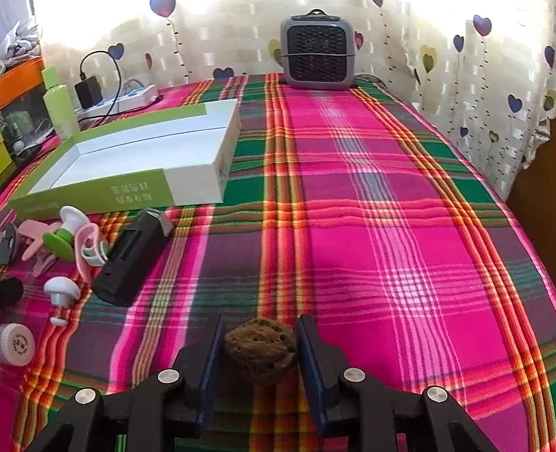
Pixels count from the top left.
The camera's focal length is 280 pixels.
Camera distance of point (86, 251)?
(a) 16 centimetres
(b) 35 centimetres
(a) 16 centimetres
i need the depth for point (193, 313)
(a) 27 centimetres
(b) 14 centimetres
(b) 14 centimetres
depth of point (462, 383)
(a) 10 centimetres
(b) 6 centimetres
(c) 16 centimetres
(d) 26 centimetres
(a) 10 centimetres
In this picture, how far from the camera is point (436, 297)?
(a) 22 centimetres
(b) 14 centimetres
(b) 14 centimetres
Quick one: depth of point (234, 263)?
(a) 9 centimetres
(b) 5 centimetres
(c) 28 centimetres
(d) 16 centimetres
(d) 16 centimetres
